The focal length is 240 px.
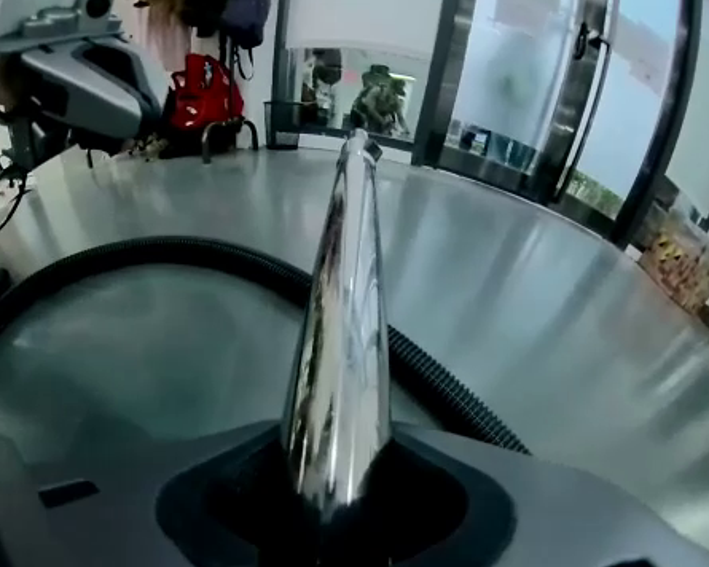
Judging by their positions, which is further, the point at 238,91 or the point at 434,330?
the point at 238,91

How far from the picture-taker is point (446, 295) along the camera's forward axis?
1.214ft

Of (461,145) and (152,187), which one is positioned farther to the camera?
(461,145)

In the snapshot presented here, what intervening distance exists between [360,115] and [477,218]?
1140 millimetres

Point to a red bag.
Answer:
(204,91)

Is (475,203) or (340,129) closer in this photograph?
(475,203)

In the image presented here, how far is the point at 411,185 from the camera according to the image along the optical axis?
986 mm

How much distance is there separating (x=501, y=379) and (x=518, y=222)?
0.889m

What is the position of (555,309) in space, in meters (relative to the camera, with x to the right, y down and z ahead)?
(0.400, 0.044, 0.406)

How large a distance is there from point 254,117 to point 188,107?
0.407 meters

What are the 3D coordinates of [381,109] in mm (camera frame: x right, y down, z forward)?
(181, -1106, 1373)

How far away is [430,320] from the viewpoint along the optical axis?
1.029ft

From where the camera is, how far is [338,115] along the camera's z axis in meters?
1.448

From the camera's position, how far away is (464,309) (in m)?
0.347

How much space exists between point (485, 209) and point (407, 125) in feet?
2.831

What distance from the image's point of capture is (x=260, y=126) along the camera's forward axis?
1263 mm

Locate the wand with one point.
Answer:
(341,340)

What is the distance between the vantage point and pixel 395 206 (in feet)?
2.338

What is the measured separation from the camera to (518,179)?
4.465 feet
